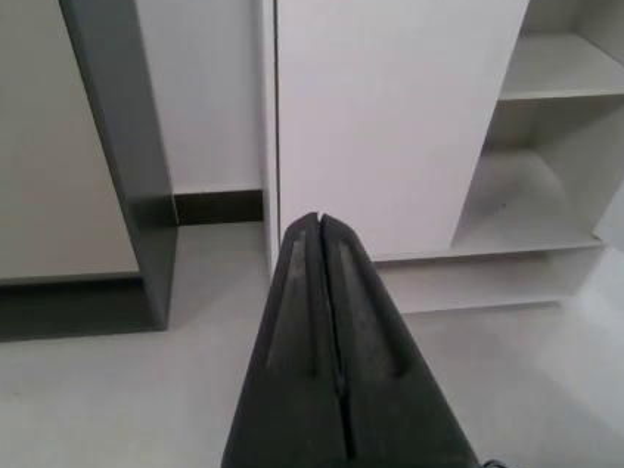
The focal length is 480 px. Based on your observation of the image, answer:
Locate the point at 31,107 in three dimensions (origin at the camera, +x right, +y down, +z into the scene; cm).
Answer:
(-26.9, -12.2, 44.9)

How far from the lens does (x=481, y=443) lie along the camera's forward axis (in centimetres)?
60.1

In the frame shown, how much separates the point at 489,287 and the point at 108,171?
0.55 metres

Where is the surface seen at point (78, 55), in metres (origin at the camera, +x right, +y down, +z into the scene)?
(-0.212, -0.162, 0.429)

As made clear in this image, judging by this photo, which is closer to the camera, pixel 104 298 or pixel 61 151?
pixel 61 151

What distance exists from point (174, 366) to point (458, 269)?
446 millimetres

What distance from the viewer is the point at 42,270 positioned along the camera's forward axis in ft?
1.90

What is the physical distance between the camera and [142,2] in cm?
64.6

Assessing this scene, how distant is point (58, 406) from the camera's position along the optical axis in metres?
0.60

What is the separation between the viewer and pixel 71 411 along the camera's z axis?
0.59m

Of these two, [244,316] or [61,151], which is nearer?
[61,151]

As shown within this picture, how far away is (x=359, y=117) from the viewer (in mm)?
504

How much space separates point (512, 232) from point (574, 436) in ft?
0.88

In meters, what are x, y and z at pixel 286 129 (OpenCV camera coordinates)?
(-0.026, -0.108, 0.501)

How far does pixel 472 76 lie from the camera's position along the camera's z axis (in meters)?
0.49

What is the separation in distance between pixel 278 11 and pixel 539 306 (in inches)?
23.46

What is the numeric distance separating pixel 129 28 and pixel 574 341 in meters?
0.75

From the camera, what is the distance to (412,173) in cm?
55.8

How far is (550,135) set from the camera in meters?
0.78

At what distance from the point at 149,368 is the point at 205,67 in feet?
1.45

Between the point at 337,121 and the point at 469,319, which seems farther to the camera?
the point at 469,319
